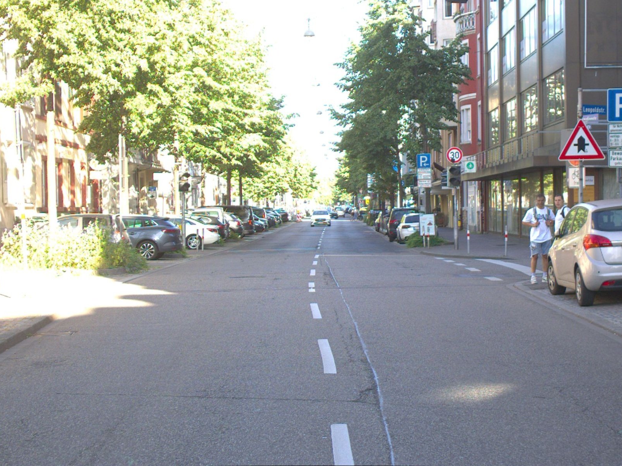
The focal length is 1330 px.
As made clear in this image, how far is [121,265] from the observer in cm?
3230

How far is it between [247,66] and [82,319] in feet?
133

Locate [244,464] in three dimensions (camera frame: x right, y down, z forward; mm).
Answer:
(-399, 1382, 8013)

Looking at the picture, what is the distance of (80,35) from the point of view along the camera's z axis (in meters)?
32.0

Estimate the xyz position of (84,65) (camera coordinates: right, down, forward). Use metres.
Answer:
(-5.56, -4.09, 32.74)

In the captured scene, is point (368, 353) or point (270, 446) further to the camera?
point (368, 353)

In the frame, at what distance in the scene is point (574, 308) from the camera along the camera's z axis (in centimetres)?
2053

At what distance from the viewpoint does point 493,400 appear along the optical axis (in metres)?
10.8

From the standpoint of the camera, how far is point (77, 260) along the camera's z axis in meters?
31.9

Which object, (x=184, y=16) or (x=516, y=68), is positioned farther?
(x=516, y=68)

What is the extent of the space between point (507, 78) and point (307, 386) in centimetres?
5745

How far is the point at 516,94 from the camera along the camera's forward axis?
63.5 metres

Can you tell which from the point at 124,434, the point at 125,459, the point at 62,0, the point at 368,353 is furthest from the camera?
the point at 62,0

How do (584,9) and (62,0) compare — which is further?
(584,9)

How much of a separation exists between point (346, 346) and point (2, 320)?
16.9ft

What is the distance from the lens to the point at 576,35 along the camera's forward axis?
45.1 m

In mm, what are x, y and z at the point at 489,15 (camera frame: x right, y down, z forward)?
(9811, -11890, 73163)

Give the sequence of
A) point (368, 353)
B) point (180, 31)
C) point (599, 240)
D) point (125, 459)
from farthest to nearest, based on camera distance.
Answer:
1. point (180, 31)
2. point (599, 240)
3. point (368, 353)
4. point (125, 459)

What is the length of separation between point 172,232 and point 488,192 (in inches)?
1424

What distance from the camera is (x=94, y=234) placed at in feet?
105

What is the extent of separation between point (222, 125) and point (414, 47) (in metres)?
8.94

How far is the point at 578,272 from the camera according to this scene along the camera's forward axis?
21.7 m

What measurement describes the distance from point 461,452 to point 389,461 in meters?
0.57
